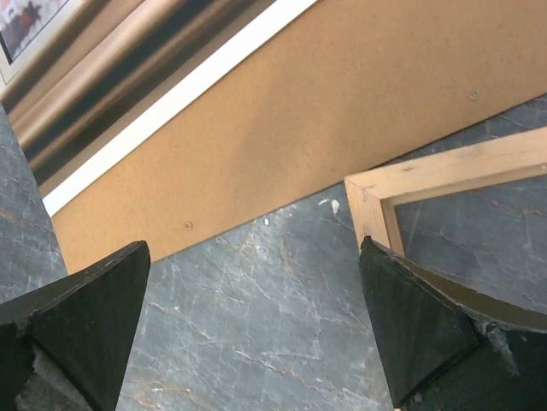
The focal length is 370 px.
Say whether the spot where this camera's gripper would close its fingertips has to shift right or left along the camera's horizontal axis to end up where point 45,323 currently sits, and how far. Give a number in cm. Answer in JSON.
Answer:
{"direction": "left", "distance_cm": 3.9}

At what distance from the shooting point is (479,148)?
0.165 meters

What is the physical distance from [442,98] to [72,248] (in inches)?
10.63

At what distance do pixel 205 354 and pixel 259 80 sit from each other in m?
0.178

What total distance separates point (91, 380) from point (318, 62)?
0.592 ft

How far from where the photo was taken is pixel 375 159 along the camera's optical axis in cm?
19.5

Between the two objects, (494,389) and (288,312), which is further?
(288,312)

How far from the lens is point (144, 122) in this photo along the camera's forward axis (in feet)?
0.812

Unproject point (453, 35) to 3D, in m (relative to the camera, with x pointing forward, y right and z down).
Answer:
(0.180, 0.086, -0.081)

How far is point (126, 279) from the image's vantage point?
11.9 cm

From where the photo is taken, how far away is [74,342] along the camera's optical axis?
0.086 meters

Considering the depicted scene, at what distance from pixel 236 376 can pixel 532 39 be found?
239 millimetres

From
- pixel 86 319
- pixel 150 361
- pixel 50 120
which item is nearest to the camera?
pixel 86 319

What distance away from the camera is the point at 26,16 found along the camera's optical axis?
0.286 m

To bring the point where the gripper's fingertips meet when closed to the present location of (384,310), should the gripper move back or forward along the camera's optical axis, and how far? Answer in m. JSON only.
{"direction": "back", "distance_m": 0.028}

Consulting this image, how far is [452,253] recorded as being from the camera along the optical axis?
0.188m

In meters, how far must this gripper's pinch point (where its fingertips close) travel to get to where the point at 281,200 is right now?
0.069

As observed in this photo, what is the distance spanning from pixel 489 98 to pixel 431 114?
0.025 m

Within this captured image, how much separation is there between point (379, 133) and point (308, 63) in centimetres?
5.5

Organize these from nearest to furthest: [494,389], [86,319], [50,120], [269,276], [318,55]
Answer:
[494,389] < [86,319] < [318,55] < [269,276] < [50,120]

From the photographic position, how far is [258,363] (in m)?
0.228

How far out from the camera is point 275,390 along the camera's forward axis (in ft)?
0.738

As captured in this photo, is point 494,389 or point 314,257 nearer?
point 494,389

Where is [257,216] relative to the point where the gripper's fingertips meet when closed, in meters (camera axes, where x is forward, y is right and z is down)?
(0.070, -0.001, -0.011)

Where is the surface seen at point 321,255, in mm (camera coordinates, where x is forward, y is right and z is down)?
(212, 27, 28)

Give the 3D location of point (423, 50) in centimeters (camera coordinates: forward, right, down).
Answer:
(18.5, 7.4, -7.6)
